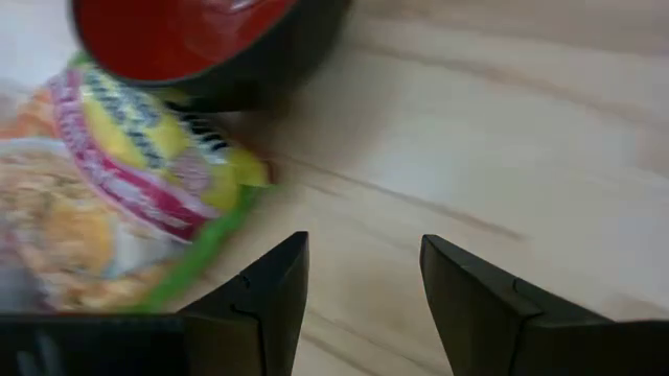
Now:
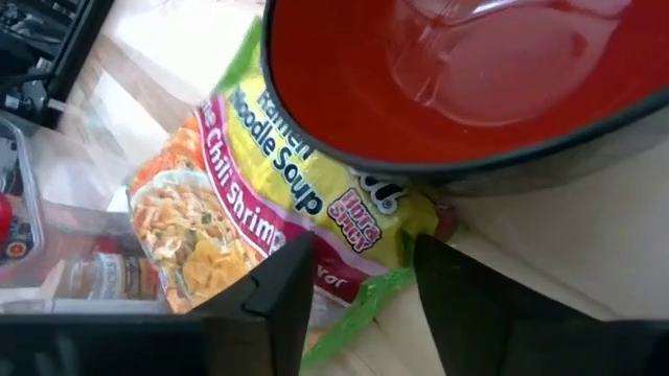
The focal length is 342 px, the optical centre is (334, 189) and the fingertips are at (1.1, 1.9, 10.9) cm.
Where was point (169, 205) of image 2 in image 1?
[17, 170]
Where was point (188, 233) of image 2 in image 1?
[41, 195]
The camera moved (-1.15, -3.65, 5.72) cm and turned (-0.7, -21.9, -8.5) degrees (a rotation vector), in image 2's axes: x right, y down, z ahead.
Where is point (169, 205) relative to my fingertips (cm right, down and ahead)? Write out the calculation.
Match in image 1: (17, 170)
Lens distortion: small
Without the rotation = (17, 170) rotated by (0.7, 21.9, 8.5) degrees = (207, 142)
Shift in y = 142 - 205 = -63 px
Pixels from centre = 142 - 189 = -47 px
Depth = (focal length * move down - pixels from centre * move ahead) / shift = (342 * (-3.65) - (-47) * 5.72) / (-63) = (-1248.3 - (-268.84)) / (-63) = -979.46 / (-63) = 15.5 cm
Right of the camera = (x - centre x) * depth / focal length = (169 - 334) * 15.5 / 342 = -7.5 cm
Down from the camera = (y - centre y) * depth / focal length = (205 - 189) * 15.5 / 342 = 0.7 cm
Offset = (right, down, depth) - fingertips = (-7.5, 0.7, 15.5) - (1.1, 1.9, 10.9) = (-8.6, -1.2, 4.6) cm
Between the fingers? no
